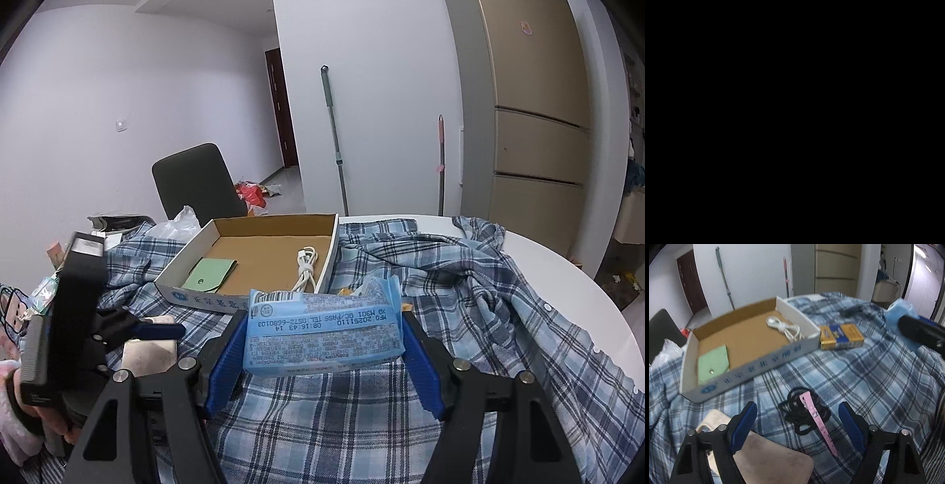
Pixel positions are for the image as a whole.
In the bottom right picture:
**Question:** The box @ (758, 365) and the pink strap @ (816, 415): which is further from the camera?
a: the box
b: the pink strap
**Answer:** a

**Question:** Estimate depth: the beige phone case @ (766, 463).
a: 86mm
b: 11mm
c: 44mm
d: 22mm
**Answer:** a

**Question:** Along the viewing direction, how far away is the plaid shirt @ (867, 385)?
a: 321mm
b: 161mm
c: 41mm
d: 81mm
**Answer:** b

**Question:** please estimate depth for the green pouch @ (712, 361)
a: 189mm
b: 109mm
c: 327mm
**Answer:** a

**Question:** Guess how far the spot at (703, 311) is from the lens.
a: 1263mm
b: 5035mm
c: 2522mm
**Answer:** c

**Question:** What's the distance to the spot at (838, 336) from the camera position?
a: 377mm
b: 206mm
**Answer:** b

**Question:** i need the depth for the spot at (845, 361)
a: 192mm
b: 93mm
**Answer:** a

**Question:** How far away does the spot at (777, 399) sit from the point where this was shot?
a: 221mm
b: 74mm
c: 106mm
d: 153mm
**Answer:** d

